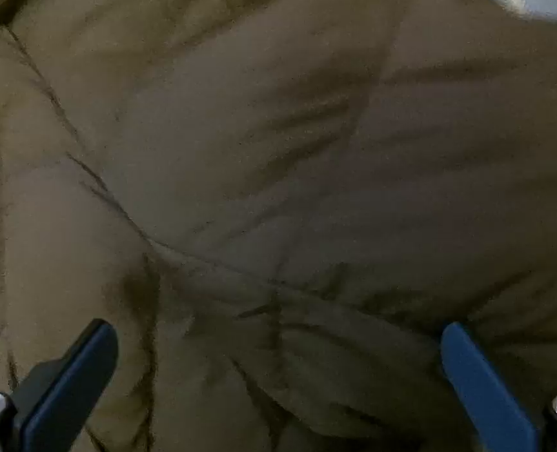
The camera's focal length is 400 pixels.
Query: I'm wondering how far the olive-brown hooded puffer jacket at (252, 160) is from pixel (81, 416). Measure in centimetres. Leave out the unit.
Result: 10
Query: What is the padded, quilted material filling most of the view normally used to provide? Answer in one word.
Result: Warmth
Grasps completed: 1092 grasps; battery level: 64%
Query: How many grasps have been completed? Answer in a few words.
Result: 1092 grasps
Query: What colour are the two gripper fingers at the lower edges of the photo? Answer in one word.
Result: Blue
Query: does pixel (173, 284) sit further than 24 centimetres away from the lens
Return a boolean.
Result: false
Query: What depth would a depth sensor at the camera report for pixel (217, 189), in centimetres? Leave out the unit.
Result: 15
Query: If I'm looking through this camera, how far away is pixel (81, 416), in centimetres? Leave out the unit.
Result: 9
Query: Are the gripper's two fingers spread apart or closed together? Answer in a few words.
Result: Spread apart
